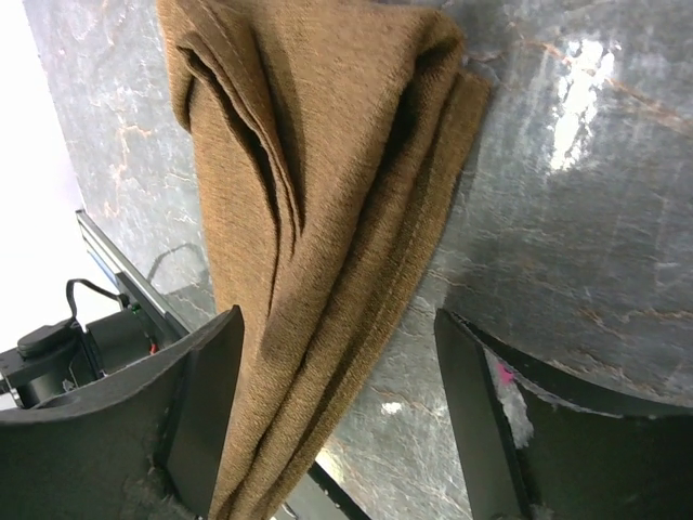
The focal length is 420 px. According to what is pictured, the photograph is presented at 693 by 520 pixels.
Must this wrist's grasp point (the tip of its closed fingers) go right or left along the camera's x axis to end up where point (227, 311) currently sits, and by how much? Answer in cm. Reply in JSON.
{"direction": "left", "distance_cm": 3.6}

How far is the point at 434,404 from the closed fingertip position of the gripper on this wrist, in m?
0.061

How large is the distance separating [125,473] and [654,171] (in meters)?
0.121

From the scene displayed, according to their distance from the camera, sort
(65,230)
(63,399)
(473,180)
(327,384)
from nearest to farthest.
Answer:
(63,399)
(473,180)
(327,384)
(65,230)

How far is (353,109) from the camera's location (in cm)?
12.0

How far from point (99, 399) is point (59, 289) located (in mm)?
792

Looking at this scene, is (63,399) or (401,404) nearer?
(63,399)

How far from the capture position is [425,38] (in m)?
0.101

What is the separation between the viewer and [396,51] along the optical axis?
4.04 inches

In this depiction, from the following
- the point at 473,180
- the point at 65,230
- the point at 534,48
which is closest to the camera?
the point at 534,48

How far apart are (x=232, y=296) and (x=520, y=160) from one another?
0.566ft

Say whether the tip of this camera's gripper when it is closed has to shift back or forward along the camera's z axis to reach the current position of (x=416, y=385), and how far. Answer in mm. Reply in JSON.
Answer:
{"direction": "forward", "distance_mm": 30}

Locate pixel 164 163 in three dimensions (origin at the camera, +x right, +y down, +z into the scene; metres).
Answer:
(-0.136, -0.074, 0.317)

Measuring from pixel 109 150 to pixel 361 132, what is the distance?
39.0cm

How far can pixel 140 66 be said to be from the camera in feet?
0.958

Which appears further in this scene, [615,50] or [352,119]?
[352,119]

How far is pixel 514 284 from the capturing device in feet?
0.422

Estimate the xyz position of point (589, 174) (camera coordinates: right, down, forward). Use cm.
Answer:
(6.0, -2.1, 10.3)

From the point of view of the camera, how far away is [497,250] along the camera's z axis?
129mm

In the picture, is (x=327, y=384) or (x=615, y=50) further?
(x=327, y=384)

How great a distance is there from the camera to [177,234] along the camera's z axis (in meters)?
0.346

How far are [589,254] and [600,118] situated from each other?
3.4 centimetres

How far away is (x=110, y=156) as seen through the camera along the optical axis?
0.424 meters

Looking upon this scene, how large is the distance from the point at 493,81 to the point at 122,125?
0.345m

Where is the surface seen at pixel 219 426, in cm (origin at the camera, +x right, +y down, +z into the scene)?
(-3.5, 4.6, 11.8)

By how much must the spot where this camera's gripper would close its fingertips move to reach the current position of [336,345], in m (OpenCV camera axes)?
(-0.001, 0.009, 0.002)

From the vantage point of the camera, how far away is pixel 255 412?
0.162 m
